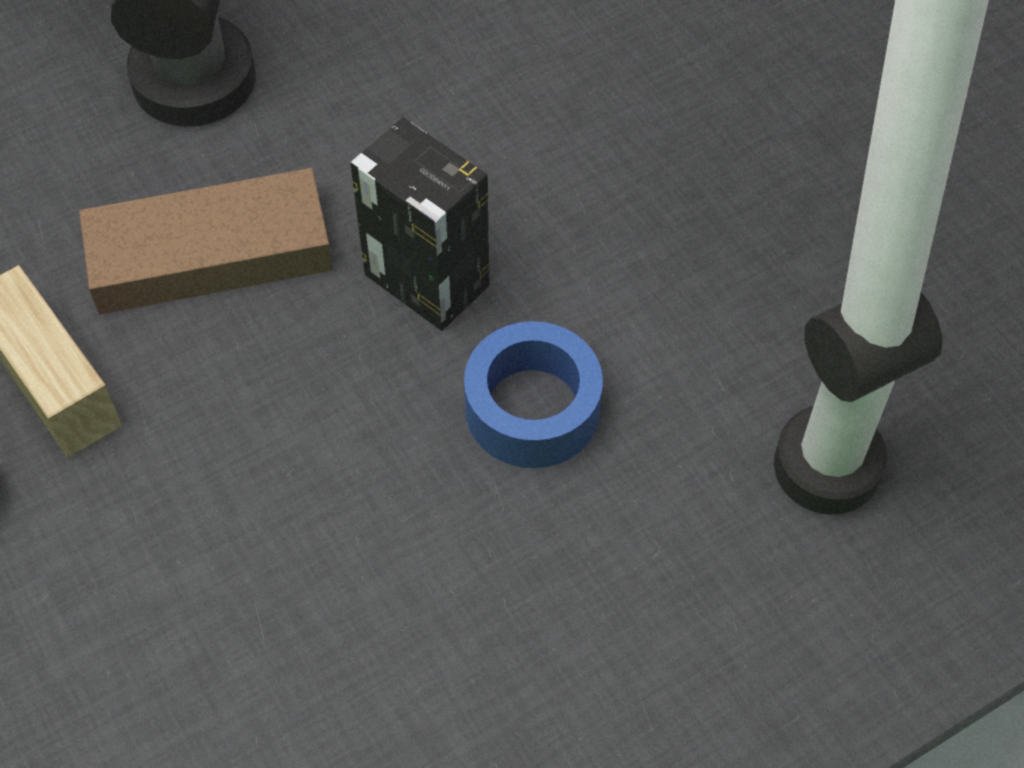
Tell me the distance from the viewpoint to the block at pixel [51, 368].
That's 1.31 metres.

For this image, determine the depth of the box at pixel [422, 222].
I'd say 1.29 metres.

Give the depth of the spot at pixel [56, 371] relative to the camera.
It's 1.31 metres away.

Let me check the distance from the spot at pixel [69, 315] to the spot at pixel [457, 144].
About 0.38 metres apart.

Could you estimate how far the spot at pixel [189, 196] is from the camera?
It's roughly 1.44 metres from the lens.

Give me the depth of the spot at pixel [709, 396].
The depth is 1.38 metres.

